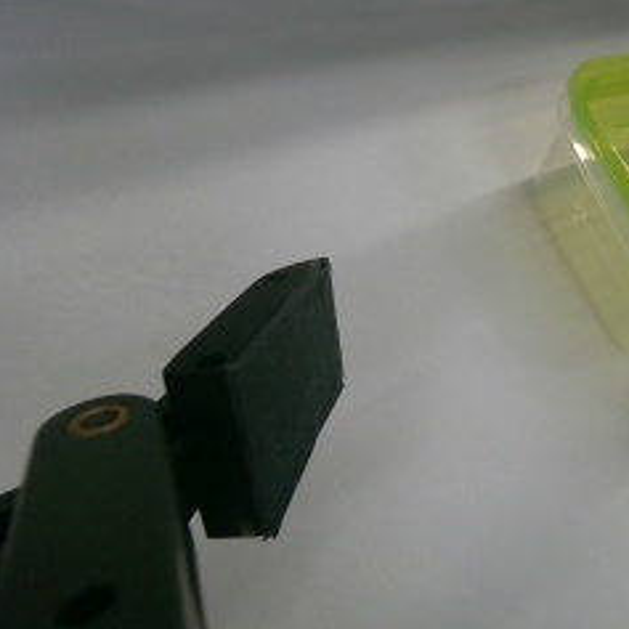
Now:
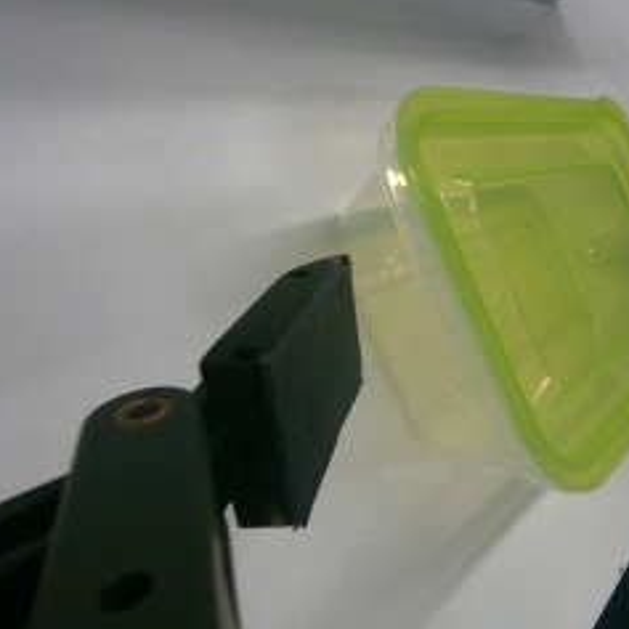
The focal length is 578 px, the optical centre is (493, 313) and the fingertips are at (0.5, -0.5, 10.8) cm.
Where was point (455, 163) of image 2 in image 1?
[622, 116]
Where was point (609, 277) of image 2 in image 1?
out of view
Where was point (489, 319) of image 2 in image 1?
out of view
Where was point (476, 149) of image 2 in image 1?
out of view
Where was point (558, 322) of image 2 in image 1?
out of view
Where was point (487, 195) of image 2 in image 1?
out of view
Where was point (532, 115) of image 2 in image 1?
out of view
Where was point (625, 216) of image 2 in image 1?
out of view
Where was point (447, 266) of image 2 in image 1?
[628, 206]
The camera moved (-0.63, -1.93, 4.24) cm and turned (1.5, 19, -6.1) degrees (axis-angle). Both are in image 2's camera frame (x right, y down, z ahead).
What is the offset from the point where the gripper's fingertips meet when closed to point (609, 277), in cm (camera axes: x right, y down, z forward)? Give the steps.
In image 1: out of view, so can't triangulate
Depth ≈ 19.9 cm
Right of the camera = (x − centre x) × depth / focal length = (609 − 493) × 19.9 / 578 = 4.0 cm
Down from the camera = (y − centre y) × depth / focal length = (277 − 313) × 19.9 / 578 = -1.2 cm
From the fingertips = (right, down, depth) − fingertips = (4.0, -1.2, 19.9) − (0.5, -0.5, 10.8) = (3.5, -0.7, 9.1) cm
Between the fingers? no
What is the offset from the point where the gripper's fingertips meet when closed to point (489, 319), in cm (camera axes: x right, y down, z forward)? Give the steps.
In image 1: out of view, so can't triangulate
Depth ≈ 13.5 cm
Right of the camera = (x − centre x) × depth / focal length = (489 − 493) × 13.5 / 578 = -0.1 cm
Down from the camera = (y − centre y) × depth / focal length = (319 − 313) × 13.5 / 578 = 0.1 cm
From the fingertips = (right, down, depth) − fingertips = (-0.1, 0.1, 13.5) − (0.5, -0.5, 10.8) = (-0.6, 0.6, 2.7) cm
Between the fingers? no
